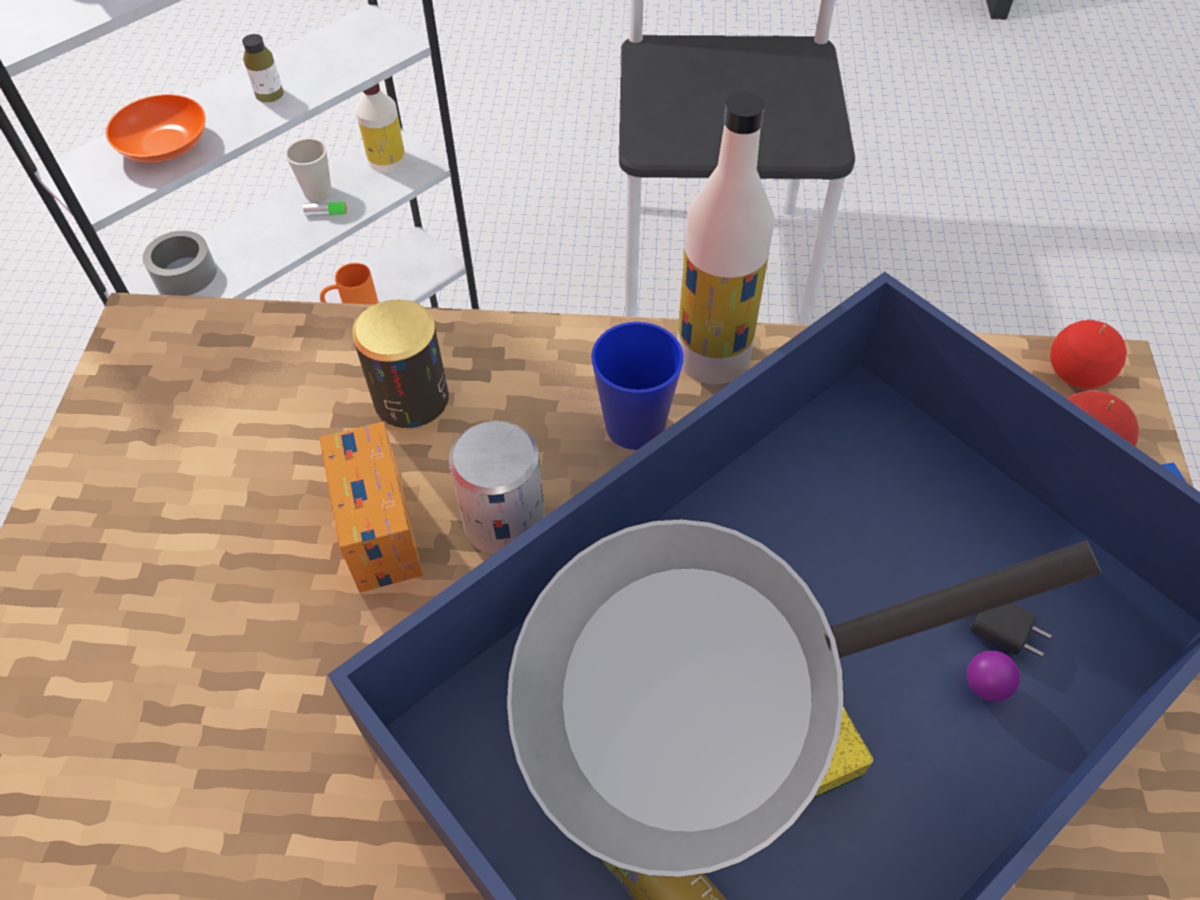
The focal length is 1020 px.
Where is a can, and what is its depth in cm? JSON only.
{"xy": [401, 363], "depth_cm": 90.9}
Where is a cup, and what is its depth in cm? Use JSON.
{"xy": [636, 369], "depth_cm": 97.1}
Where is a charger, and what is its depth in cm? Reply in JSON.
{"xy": [1008, 628], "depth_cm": 84.1}
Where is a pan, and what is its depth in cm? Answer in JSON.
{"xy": [702, 688], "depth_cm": 73.7}
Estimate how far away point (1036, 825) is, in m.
0.694
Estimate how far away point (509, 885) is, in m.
0.750
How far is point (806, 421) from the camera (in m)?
0.990
